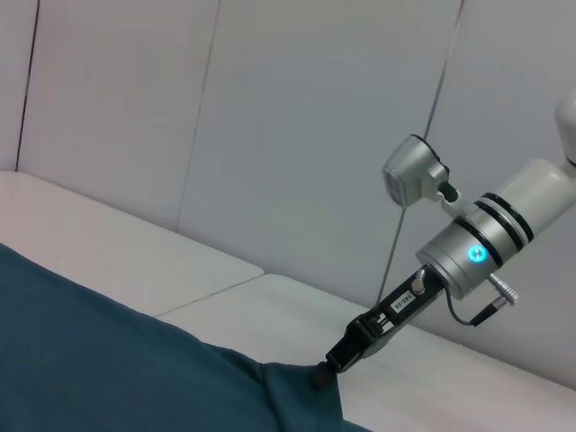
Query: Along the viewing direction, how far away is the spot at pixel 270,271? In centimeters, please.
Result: 90.3 centimeters
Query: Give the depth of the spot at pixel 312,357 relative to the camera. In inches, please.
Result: 24.4 inches
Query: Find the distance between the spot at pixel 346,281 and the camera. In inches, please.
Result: 33.6 inches
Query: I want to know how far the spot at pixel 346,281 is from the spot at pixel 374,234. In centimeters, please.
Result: 8.7 centimeters
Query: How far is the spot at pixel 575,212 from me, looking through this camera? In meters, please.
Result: 0.712 meters
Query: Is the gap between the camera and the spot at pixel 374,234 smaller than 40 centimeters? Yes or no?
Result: no
